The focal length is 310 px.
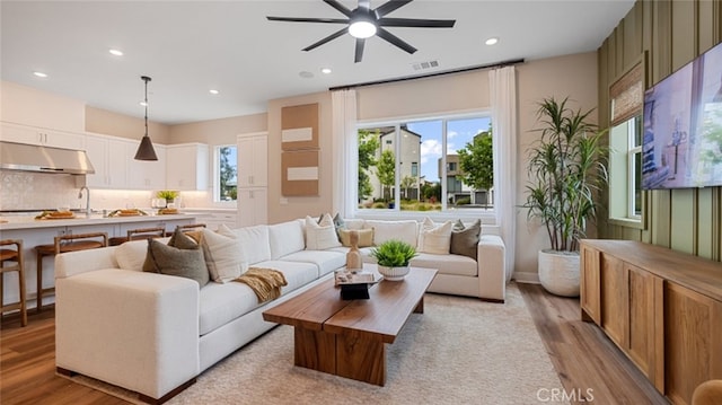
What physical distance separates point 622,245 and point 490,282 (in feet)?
4.04

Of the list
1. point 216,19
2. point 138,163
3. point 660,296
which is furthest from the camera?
point 138,163

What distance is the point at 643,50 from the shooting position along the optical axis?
9.41 ft

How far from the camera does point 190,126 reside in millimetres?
7332

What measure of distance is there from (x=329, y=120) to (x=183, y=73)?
2.24m

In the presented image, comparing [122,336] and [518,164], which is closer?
[122,336]

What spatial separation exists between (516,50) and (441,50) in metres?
0.92

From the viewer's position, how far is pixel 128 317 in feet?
5.75

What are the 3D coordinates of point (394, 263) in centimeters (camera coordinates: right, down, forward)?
(28, 51, 265)

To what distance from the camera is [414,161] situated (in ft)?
16.7

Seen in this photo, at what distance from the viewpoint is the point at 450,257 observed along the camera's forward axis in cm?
370

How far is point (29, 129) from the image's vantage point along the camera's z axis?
487 centimetres

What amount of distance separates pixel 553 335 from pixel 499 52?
3.29 metres

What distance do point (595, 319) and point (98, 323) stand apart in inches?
139

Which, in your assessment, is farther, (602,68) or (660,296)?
(602,68)

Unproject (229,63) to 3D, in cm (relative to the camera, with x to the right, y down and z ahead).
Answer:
(-178, -188, 425)

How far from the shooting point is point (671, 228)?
8.16 ft

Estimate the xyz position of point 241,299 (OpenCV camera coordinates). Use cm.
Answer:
(-87, 71, 229)

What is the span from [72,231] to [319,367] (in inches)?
131

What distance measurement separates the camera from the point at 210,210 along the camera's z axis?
6.86 meters

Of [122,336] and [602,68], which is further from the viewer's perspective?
[602,68]

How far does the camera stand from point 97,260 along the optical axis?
214 cm

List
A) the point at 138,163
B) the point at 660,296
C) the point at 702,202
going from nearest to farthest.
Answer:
the point at 660,296 < the point at 702,202 < the point at 138,163
